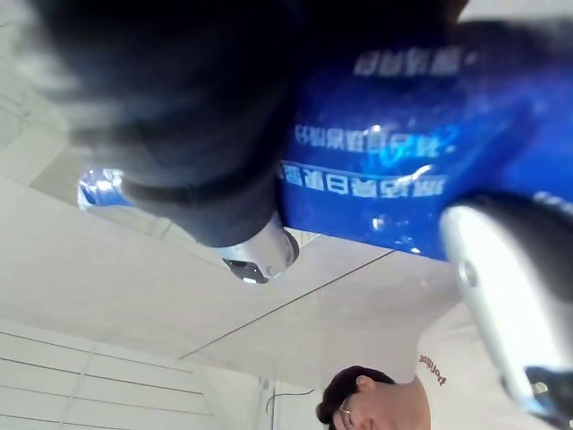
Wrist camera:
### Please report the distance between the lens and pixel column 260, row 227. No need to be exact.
Estimated at 87 mm.

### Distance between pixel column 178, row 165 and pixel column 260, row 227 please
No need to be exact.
I'd say 33 mm.

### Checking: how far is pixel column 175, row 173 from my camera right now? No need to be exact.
Looks like 65 mm.

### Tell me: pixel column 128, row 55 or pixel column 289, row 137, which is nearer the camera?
pixel column 128, row 55

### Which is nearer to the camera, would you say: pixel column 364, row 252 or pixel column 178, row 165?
Pixel column 178, row 165 is closest.

